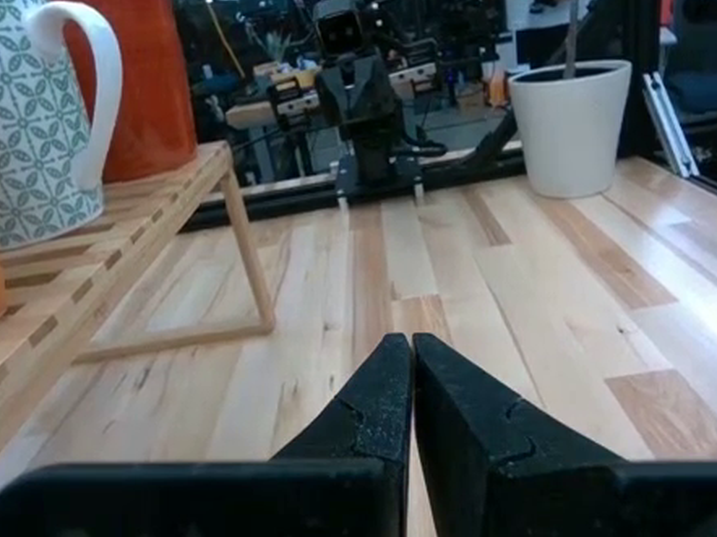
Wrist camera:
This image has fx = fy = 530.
How wide should I open the fingers to get around the white pot at (570,124)? (in m) No need to be exact.
0.12 m

What's the camera depth reading for the white pot at (570,124)? (in m) No need to be exact.
0.63 m

